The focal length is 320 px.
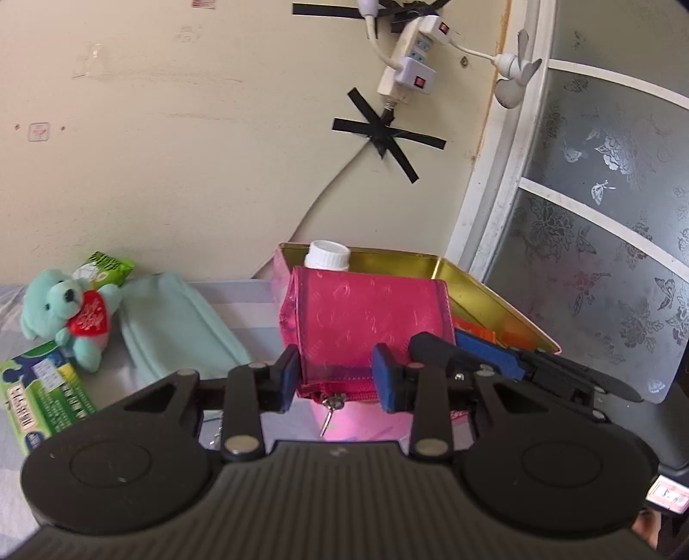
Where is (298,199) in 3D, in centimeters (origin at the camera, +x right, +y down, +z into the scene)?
(-5.8, -11.9, 47.6)

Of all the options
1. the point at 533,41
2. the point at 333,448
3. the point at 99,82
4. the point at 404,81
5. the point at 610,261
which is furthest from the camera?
the point at 533,41

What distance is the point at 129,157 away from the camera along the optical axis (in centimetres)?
32.8

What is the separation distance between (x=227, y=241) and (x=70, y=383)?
1.012 ft

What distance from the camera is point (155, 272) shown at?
16.49 inches

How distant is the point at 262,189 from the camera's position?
441mm

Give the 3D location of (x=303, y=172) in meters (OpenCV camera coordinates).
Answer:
(-0.049, -0.155, 0.458)

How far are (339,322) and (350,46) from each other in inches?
17.15

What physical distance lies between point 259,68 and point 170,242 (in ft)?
0.884

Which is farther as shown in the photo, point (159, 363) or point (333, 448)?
point (159, 363)

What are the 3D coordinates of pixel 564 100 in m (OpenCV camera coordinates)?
(0.455, -0.353, 0.446)

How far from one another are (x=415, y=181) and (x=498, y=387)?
0.531 metres

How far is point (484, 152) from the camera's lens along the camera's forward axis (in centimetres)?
58.5

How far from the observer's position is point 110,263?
0.323 m

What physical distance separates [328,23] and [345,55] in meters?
0.058

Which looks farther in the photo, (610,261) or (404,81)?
(610,261)

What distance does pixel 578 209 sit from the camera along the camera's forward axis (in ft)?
1.520

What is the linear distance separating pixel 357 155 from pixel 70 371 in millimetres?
475

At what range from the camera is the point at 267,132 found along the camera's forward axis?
40.3 centimetres

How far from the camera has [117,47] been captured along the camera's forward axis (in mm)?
246

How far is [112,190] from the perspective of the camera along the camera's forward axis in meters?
0.336

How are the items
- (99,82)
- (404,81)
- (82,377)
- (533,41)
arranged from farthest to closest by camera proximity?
1. (533,41)
2. (404,81)
3. (99,82)
4. (82,377)
